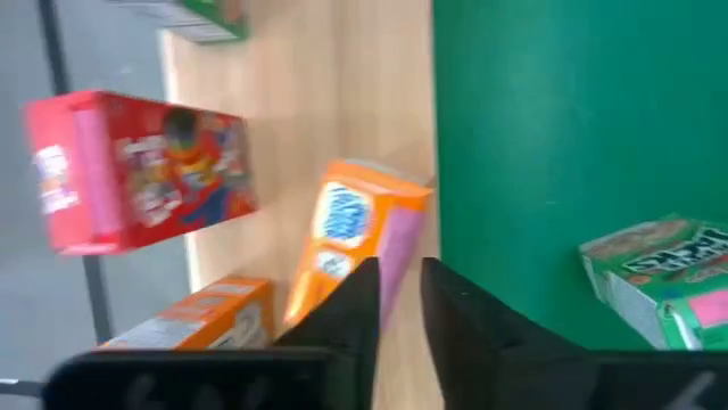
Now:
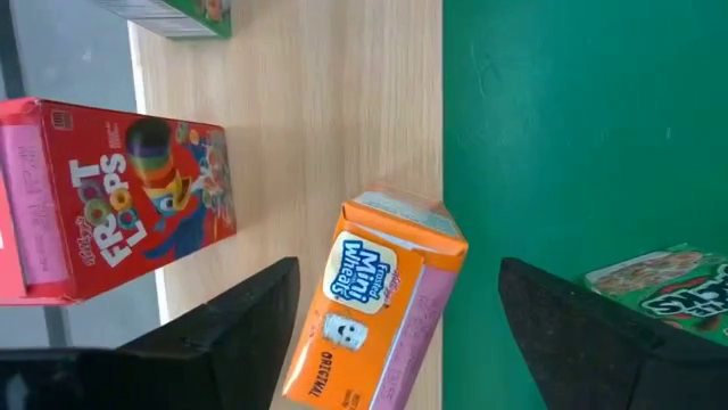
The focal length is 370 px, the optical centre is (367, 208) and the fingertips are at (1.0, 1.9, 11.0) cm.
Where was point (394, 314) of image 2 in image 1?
[371, 245]
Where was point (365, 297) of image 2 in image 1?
[348, 235]
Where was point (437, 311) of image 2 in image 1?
[408, 244]
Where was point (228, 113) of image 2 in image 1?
[246, 106]
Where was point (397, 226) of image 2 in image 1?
[372, 176]
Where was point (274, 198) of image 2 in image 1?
[288, 182]
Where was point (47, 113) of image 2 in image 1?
[108, 101]
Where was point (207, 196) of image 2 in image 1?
[230, 176]
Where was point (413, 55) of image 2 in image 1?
[405, 52]
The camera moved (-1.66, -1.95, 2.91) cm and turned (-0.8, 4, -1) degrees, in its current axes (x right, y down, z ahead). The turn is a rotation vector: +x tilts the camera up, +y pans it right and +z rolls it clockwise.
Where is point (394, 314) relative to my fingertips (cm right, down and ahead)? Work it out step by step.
Same point in image 1: (371, 245)
Lens distortion: small
Without the rotation = (371, 245) rotated by (0.8, -4, 1) degrees = (345, 240)
Shift in y = 240 - 314 = -74 px
Pixels from centre = 240 - 208 = 32 px
Depth = (focal length · move down - pixels from centre · move ahead) / shift = (370 · (-1.95) - 32 · 2.91) / (-74) = (-721.5 - 93.12) / (-74) = -814.62 / (-74) = 11.0 cm
Right of the camera = (x - centre x) · depth / focal length = (394 - 367) · 11.0 / 370 = 0.8 cm
Down from the camera = (y - centre y) · depth / focal length = (314 - 208) · 11.0 / 370 = 3.2 cm
Offset = (right, down, depth) - fingertips = (0.8, 3.2, 11.0) - (1.0, 1.9, 11.0) = (-0.2, 1.3, 0.0) cm
Between the fingers? maybe
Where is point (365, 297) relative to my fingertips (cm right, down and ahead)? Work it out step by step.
Same point in image 1: (348, 235)
Lens distortion: small
Without the rotation = (348, 235) rotated by (0.8, -4, 1) degrees = (322, 229)
Shift in y = 229 - 297 = -68 px
Pixels from centre = 229 - 208 = 21 px
Depth = (focal length · move down - pixels from centre · move ahead) / shift = (370 · (-1.95) - 21 · 2.91) / (-68) = (-721.5 - 61.11) / (-68) = -782.61 / (-68) = 11.5 cm
Right of the camera = (x - centre x) · depth / focal length = (365 - 367) · 11.5 / 370 = -0.1 cm
Down from the camera = (y - centre y) · depth / focal length = (297 - 208) · 11.5 / 370 = 2.8 cm
Offset = (right, down, depth) - fingertips = (-0.1, 2.8, 11.5) - (1.0, 1.9, 11.0) = (-1.1, 0.9, 0.5) cm
Between the fingers? maybe
